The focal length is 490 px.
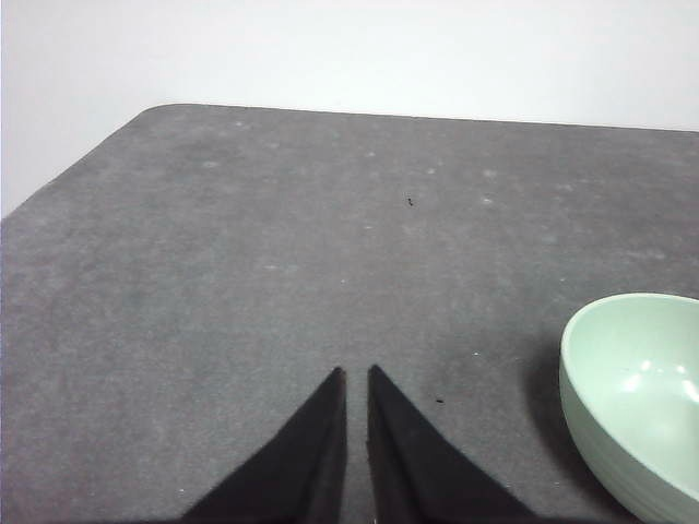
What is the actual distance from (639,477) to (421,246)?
0.816ft

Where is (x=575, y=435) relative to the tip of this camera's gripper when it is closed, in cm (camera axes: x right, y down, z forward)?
(9.6, 4.8, 10.0)

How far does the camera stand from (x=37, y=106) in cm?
70.5

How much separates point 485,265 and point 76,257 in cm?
30.9

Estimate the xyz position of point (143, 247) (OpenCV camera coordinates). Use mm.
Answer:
(-166, -12, 386)

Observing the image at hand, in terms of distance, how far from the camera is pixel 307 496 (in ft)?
0.24

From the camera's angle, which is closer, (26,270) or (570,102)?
(26,270)

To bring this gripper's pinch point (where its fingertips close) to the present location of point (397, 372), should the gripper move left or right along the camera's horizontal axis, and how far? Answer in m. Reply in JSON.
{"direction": "right", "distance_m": 0.022}

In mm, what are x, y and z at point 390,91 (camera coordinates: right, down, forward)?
(45, -239, 691)

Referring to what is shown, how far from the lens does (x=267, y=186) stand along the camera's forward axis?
491 millimetres

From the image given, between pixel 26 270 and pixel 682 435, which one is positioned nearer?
pixel 682 435

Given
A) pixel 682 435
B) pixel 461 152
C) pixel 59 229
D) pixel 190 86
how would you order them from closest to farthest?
pixel 682 435
pixel 59 229
pixel 461 152
pixel 190 86

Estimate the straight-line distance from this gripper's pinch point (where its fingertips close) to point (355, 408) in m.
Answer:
0.15

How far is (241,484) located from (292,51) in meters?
0.67

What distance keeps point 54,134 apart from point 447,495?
0.83 meters

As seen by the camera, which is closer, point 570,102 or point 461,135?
point 461,135

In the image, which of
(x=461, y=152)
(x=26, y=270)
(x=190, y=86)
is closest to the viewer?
(x=26, y=270)

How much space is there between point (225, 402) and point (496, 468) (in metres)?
0.14

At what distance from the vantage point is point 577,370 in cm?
24.1

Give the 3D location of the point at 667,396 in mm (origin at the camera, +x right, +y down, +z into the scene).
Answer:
(166, 72, 266)

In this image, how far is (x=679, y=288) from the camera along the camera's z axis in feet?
1.23

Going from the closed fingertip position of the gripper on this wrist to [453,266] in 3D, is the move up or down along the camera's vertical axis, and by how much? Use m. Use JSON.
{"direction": "up", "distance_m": 0.026}

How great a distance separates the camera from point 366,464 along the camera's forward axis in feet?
0.77

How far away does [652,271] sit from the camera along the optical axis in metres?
0.39

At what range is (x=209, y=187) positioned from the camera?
0.48 metres

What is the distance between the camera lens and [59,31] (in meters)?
0.65

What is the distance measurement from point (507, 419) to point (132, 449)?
18.8 cm
